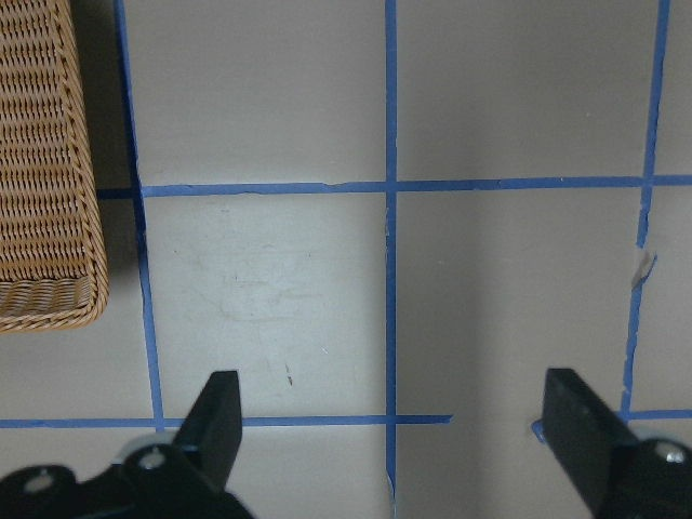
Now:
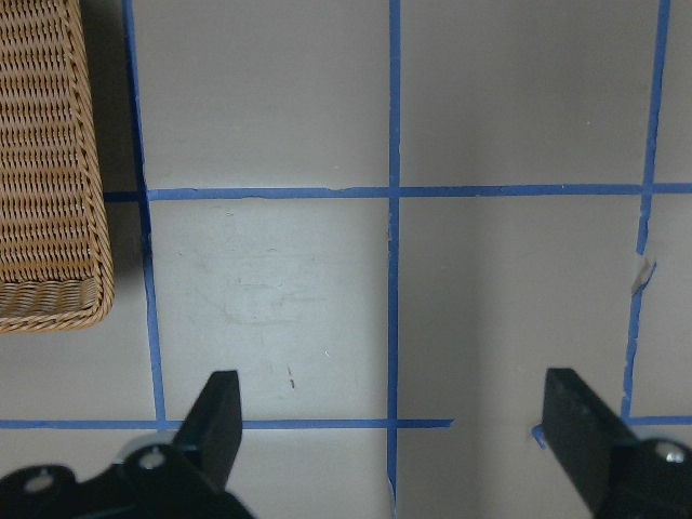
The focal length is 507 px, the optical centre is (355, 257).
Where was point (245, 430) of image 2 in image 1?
[244, 429]
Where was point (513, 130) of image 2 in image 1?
[511, 122]
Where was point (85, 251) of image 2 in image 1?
[80, 249]
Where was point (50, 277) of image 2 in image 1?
[44, 275]
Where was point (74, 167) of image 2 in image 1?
[66, 164]
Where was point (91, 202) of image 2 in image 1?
[84, 200]
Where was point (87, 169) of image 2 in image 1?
[79, 166]
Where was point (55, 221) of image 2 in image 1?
[49, 218]
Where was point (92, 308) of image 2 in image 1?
[86, 307]
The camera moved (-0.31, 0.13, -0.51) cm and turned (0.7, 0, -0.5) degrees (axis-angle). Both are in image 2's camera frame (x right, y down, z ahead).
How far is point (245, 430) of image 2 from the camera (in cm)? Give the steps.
Same point in image 1: (244, 429)
Lens distortion: small
Without the rotation = (244, 429) rotated by (-0.7, 0, 0.5) degrees = (242, 435)
Shift in y = 435 − 430 = 5 px, too small to triangulate
Depth ≈ 52.3 cm
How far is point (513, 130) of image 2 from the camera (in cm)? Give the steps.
Same point in image 1: (511, 122)
Lens distortion: small
Without the rotation = (511, 122) rotated by (-0.7, 0, 0.5) degrees = (512, 130)
Shift in x = 512 − 513 = -1 px, too small to triangulate
Depth ≈ 46.6 cm
